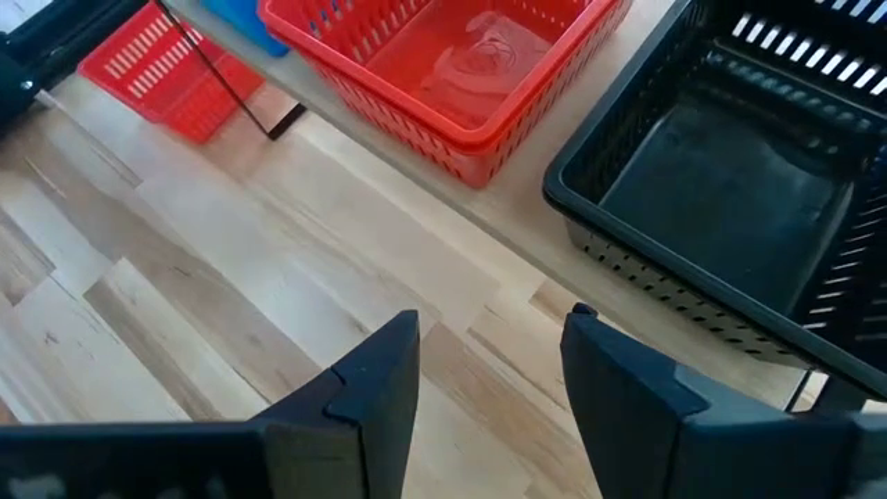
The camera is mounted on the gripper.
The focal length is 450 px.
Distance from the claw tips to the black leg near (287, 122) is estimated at 0.374m.
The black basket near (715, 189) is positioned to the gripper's right.
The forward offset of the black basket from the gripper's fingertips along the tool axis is 0.093m.
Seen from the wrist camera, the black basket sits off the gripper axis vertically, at 0.014m up.
